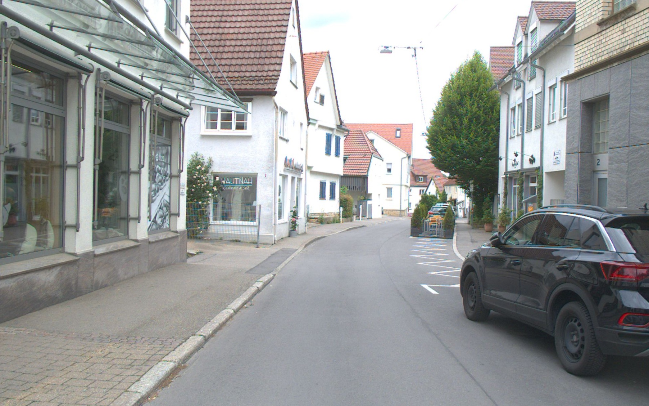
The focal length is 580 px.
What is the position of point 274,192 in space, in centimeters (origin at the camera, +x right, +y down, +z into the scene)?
(-171, -32, 1994)

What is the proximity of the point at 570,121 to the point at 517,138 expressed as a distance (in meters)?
17.9

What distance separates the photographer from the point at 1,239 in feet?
21.0

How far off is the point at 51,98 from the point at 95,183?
4.31ft

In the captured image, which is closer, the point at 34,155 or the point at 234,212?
the point at 34,155

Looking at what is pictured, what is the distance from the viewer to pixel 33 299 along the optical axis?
706 centimetres

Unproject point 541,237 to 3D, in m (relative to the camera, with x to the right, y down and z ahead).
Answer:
(2.44, 0.37, 6.48)

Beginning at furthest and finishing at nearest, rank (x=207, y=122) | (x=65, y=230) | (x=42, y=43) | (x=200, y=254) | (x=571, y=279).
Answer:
1. (x=207, y=122)
2. (x=200, y=254)
3. (x=65, y=230)
4. (x=42, y=43)
5. (x=571, y=279)

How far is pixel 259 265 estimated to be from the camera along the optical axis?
555 inches

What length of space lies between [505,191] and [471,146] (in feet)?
12.5

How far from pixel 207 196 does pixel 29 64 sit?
12.7 m

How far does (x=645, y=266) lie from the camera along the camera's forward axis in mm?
4918

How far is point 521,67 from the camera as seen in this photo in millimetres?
27874

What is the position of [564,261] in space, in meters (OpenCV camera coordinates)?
(2.43, 0.56, 5.84)

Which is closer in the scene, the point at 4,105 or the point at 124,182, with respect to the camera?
the point at 4,105

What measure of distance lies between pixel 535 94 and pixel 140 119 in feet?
68.6

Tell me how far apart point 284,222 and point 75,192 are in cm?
1339

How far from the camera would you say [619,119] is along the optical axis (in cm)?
1045

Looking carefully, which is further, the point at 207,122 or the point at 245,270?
the point at 207,122

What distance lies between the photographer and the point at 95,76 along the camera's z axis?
8621 millimetres

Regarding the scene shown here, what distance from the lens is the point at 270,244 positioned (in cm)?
1981

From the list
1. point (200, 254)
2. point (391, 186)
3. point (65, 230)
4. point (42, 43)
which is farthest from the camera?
point (391, 186)

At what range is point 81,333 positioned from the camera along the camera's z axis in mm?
6414
